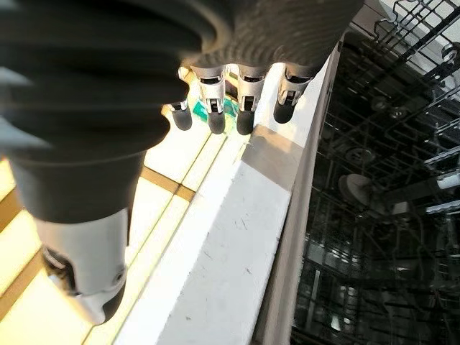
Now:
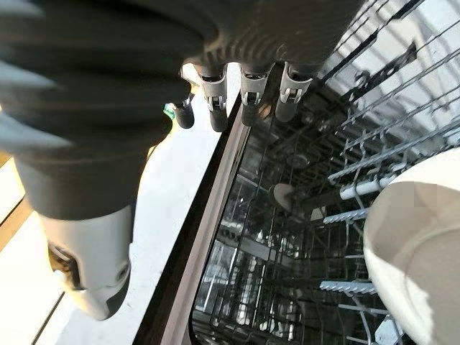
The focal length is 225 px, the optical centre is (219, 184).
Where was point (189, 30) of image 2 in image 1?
on the gripper
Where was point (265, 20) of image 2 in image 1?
on the gripper
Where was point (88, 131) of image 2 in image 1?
on the gripper
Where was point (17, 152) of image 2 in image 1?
on the gripper
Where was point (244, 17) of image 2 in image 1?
on the gripper
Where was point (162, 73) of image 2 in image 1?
on the gripper
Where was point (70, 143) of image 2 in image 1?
on the gripper
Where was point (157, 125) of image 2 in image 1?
on the gripper
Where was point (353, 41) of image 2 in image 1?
[442, 10]
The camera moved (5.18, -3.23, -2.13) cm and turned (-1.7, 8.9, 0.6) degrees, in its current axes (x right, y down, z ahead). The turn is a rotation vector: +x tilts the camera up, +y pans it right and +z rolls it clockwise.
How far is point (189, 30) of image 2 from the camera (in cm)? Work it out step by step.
In image 1: it moves with the camera, so can't triangulate
Depth ≈ 5.5 cm
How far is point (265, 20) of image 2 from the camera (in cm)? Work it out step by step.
In image 1: it moves with the camera, so can't triangulate
Depth ≈ 6.3 cm
